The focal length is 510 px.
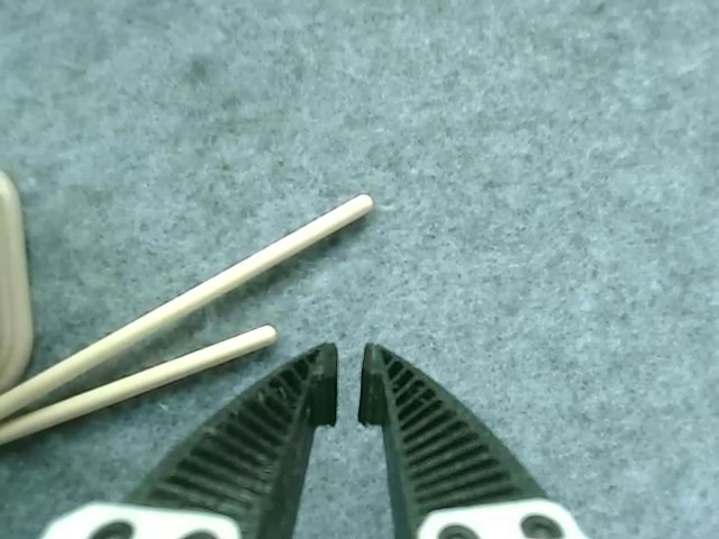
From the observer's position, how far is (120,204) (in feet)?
0.729

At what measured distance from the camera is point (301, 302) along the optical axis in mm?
218

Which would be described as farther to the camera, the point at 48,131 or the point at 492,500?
the point at 48,131

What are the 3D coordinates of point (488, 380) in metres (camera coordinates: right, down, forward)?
(0.056, 0.049, 0.217)

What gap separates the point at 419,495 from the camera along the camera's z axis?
0.084 meters

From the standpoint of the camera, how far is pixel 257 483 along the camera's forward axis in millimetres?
87

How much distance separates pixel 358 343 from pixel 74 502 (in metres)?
0.130

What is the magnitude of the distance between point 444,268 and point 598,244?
0.228ft

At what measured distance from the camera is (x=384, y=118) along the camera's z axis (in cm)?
23.1

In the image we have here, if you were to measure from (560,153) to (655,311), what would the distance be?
3.19 inches

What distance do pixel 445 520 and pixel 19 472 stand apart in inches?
8.06

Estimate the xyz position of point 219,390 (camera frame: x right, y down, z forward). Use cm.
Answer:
(-5.6, 5.2, 21.2)

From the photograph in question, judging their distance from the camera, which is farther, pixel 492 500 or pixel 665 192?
pixel 665 192

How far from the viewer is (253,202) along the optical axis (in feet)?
0.734

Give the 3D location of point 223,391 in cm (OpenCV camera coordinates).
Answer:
(-5.5, 5.3, 21.2)

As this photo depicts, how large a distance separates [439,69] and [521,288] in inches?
4.20

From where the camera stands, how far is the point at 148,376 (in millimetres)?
198

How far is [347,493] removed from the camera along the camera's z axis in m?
0.209

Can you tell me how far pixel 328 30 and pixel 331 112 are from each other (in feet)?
0.129

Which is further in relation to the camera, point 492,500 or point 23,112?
point 23,112

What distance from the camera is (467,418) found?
0.101 m
